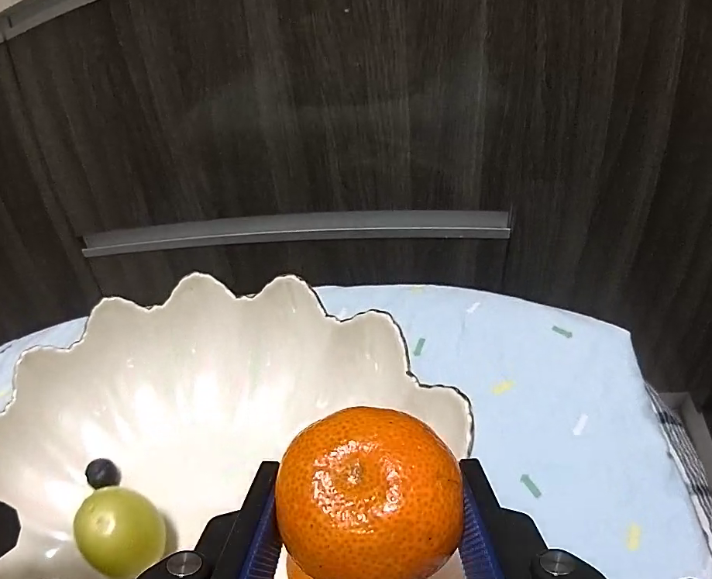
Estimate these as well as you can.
The point at <672, 187> farther than the point at <455, 342> by? Answer in centimeters. Use a full sentence. From the camera, the point at <672, 187> is more distant than the point at <455, 342> by 16.7 centimetres.
Can you tell how far the point at <56, 527> is from the camera? Answer in centimeters. Use a full sentence. Judging by eye, the point at <56, 527> is 21.3 centimetres from the camera.
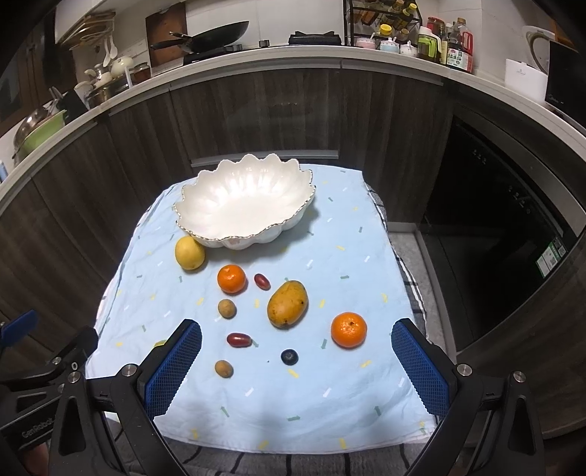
Can you tell how far the point at <345, 95> is from the camera? Answer in centimeters. Use a full sentence. Judging by eye, the point at <345, 95> is 63.4 centimetres from the camera.
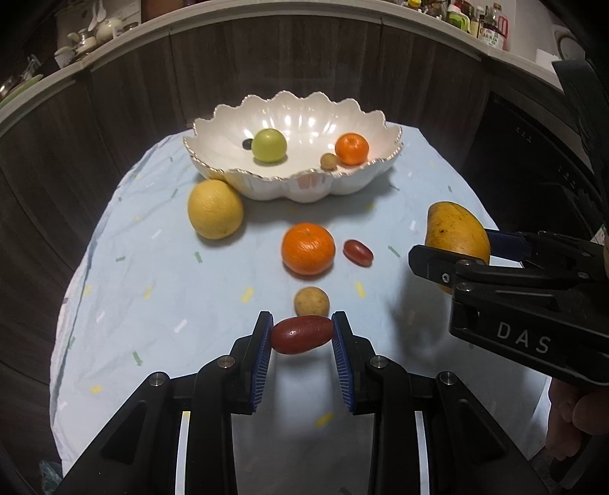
Can you tell how far the point at <322, 84> is from the camera? Answer in centimeters. Use a full sentence. Judging by eye, the point at <322, 84> is 53.5 centimetres from the camera.
